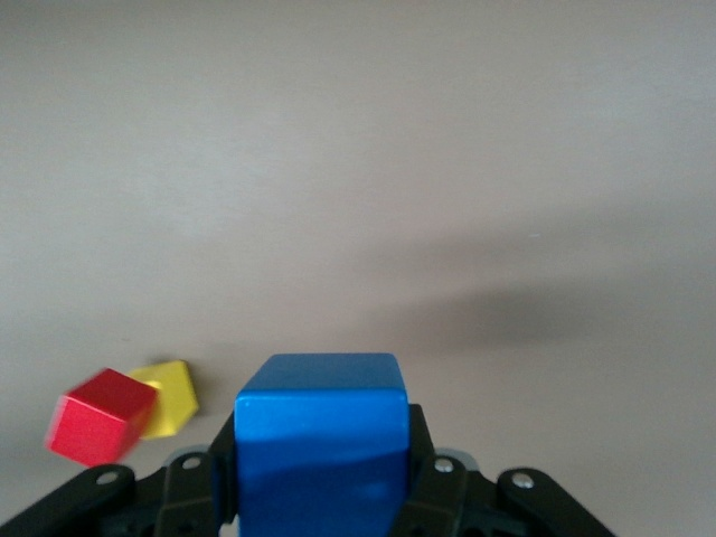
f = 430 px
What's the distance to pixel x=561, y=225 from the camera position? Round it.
Around 14 inches

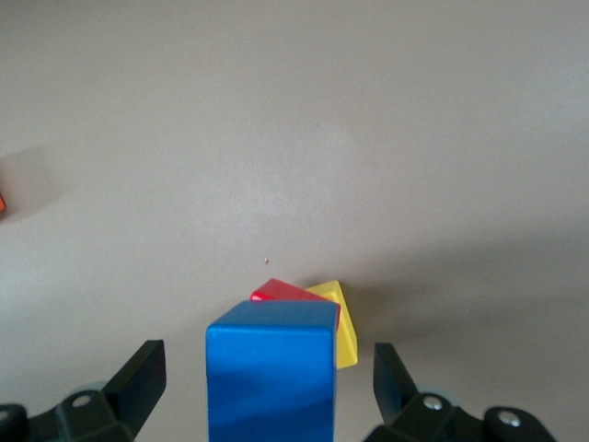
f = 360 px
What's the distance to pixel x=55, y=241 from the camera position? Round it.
Around 12 inches

